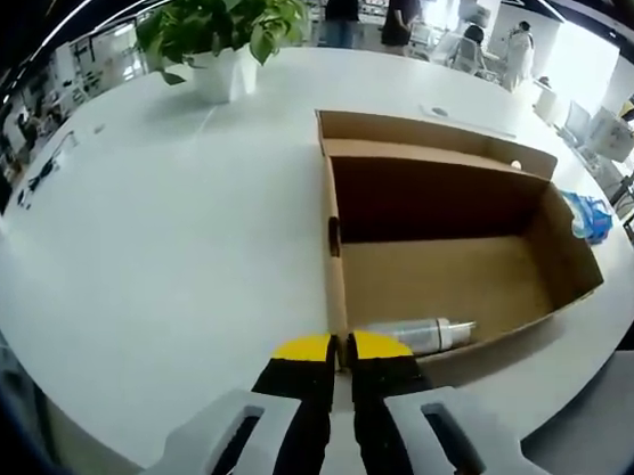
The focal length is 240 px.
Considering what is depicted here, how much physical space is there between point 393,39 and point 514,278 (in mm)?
2719

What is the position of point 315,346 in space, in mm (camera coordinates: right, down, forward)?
(-2, 46, 94)

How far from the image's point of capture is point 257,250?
0.780 feet

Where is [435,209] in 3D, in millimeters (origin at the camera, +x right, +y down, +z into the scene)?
(121, -29, 226)

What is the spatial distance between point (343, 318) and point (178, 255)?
204 millimetres

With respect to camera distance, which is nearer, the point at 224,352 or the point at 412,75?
the point at 224,352

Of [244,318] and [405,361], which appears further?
[244,318]

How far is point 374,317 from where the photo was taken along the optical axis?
0.20 metres

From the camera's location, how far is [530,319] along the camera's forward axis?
0.18 meters

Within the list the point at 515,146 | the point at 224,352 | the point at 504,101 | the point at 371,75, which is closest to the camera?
the point at 224,352

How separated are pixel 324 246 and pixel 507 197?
0.732ft

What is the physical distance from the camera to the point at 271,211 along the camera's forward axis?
26.6 cm

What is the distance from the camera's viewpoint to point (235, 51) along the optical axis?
1.091 ft

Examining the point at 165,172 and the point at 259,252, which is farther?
the point at 165,172

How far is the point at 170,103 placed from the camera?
46.2 centimetres

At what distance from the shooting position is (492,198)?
0.22 meters

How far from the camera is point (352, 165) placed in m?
0.19

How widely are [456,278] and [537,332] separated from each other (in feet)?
0.44

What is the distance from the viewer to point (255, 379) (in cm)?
16.9

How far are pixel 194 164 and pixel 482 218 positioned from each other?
39.9 centimetres

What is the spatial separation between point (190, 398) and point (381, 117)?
1.304ft

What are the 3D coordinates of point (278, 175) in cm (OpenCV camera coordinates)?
(-5.0, -7.8, 29.8)

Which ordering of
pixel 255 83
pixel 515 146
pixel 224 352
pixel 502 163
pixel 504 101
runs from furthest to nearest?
pixel 504 101 → pixel 255 83 → pixel 502 163 → pixel 515 146 → pixel 224 352
